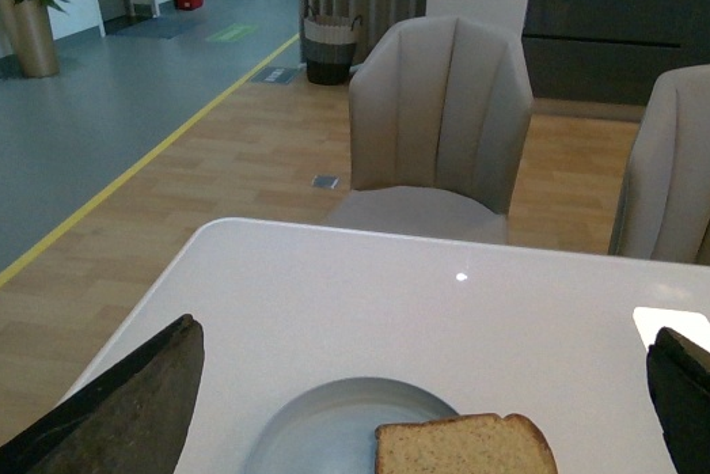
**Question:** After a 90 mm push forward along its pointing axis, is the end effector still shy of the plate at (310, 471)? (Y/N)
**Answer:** Y

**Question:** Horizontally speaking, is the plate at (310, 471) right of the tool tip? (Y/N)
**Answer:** N

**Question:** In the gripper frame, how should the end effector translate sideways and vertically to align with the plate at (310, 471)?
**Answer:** 63 mm left / 343 mm down

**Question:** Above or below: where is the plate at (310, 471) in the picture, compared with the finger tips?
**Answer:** below

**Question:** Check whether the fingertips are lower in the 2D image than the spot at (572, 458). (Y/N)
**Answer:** N

